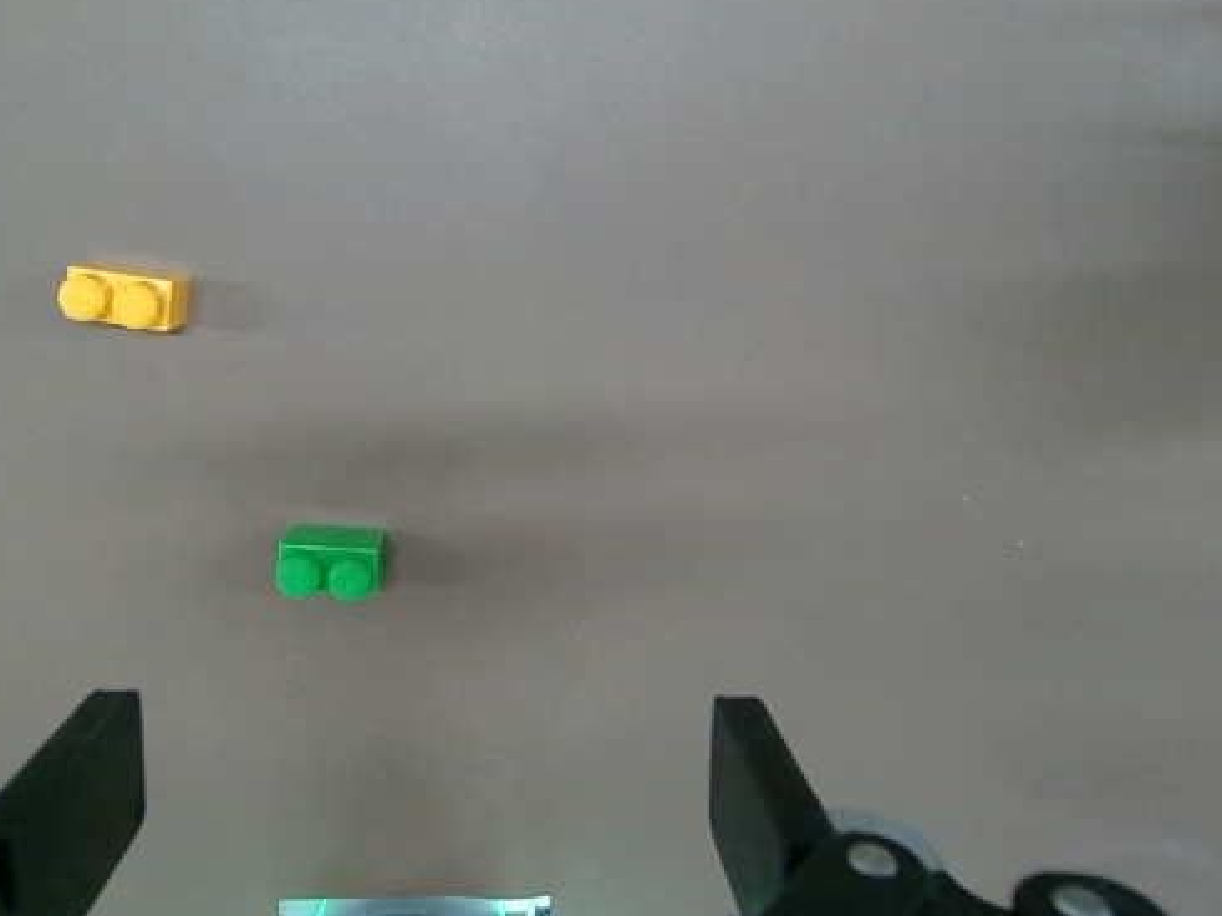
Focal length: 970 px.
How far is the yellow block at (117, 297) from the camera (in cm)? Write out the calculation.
Actual size ≈ 7.3 cm
Edge pixels: (58, 291), (187, 305)
Size in pixels = sqrt((187 - 58)^2 + (305 - 291)^2) = 130 px
Depth = focal length * actual size / size in pixels = 970 * 7.3 / 130 = 54.5 cm
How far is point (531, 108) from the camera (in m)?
0.60
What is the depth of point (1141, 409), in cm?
63.8
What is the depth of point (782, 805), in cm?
12.0
